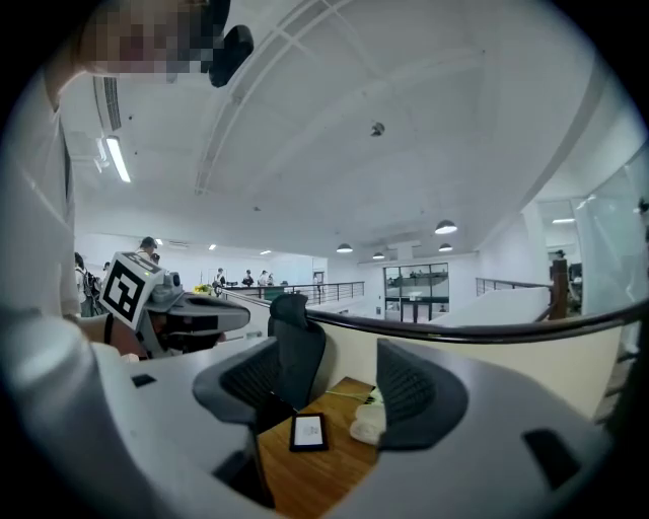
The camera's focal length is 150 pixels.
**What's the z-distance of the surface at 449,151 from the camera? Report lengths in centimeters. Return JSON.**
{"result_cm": 218.3}

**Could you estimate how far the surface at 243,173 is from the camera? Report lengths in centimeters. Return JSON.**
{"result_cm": 303.2}

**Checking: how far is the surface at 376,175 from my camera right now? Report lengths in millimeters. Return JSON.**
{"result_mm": 3290}

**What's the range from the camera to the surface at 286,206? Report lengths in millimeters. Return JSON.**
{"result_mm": 4692}

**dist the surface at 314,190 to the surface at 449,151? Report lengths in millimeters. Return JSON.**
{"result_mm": 3286}

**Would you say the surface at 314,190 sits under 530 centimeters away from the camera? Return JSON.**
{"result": true}

